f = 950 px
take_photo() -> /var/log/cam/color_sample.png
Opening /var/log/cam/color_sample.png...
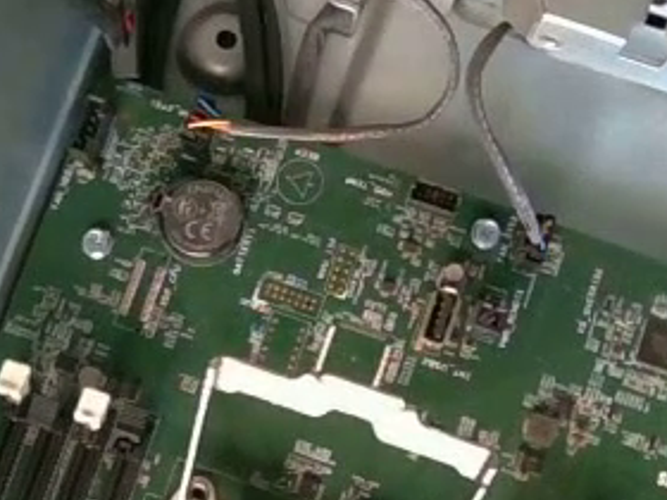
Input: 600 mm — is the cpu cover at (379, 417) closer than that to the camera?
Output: yes
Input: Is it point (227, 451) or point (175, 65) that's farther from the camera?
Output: point (175, 65)
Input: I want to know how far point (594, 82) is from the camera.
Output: approximately 276 mm
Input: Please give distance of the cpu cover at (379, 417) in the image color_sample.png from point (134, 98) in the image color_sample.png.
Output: approximately 106 mm
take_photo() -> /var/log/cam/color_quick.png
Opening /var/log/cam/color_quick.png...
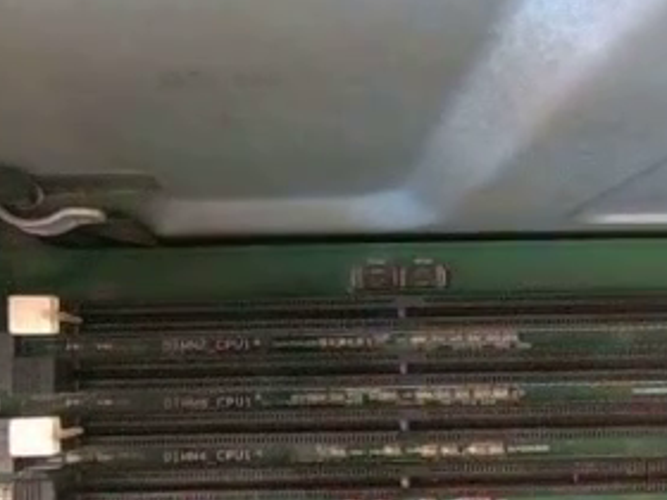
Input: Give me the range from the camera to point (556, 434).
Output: approximately 172 mm
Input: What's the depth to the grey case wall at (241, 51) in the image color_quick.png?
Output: approximately 94 mm
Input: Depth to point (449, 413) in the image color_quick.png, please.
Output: approximately 171 mm
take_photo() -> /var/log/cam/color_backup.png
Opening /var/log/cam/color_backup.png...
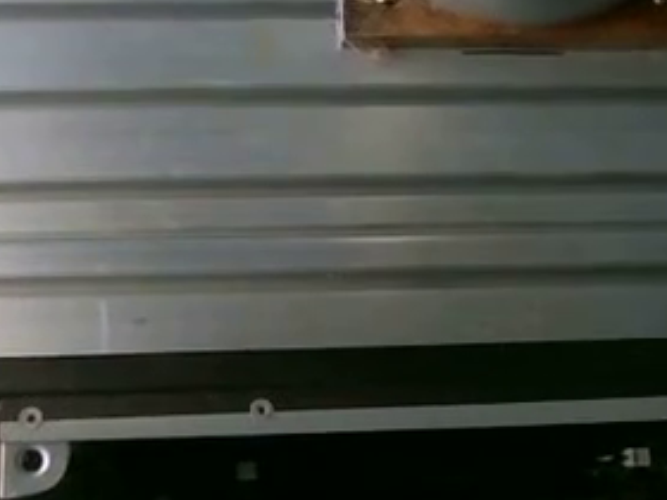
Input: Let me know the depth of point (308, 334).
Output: approximately 385 mm
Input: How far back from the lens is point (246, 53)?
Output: approximately 414 mm
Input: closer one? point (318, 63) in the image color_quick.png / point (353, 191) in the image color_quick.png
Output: point (318, 63) in the image color_quick.png
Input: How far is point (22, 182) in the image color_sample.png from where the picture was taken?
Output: approximately 234 mm
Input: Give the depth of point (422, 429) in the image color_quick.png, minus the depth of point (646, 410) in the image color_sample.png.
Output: -71 mm
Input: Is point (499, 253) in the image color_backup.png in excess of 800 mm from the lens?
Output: no
